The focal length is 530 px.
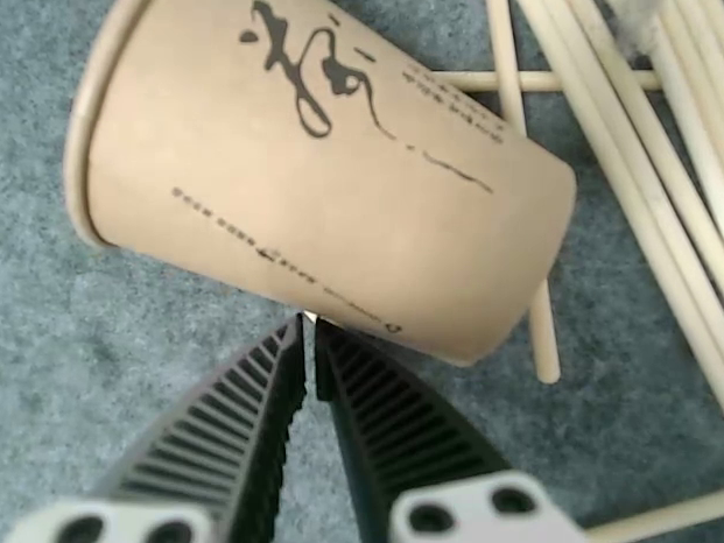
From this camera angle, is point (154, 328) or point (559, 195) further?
point (154, 328)

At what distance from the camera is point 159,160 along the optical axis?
0.091 m

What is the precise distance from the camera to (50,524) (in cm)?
6.7

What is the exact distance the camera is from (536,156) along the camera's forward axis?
0.351 ft

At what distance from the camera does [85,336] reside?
5.96 inches

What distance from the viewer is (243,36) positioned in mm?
90

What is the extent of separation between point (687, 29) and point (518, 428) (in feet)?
0.371

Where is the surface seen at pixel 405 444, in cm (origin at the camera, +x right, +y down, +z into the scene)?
(0.7, 2.9, 8.9)

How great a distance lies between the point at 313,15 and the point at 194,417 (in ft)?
0.246

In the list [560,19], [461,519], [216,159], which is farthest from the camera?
[560,19]

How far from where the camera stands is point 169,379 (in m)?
0.150

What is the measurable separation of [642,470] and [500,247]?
86 millimetres

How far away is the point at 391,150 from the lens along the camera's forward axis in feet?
0.309

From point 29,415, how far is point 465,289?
13.3 cm

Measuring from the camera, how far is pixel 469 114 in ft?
0.336

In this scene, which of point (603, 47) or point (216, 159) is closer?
point (216, 159)

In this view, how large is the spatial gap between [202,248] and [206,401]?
0.029m

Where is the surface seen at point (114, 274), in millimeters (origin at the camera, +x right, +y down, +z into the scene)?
(-71, 1, 151)

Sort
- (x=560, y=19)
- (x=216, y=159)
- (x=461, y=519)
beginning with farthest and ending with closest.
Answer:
(x=560, y=19), (x=216, y=159), (x=461, y=519)

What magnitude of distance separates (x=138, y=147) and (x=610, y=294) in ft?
0.391

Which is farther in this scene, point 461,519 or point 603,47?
point 603,47

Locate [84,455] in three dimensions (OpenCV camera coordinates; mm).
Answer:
(-80, 53, 152)

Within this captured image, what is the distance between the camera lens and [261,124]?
9.1 centimetres
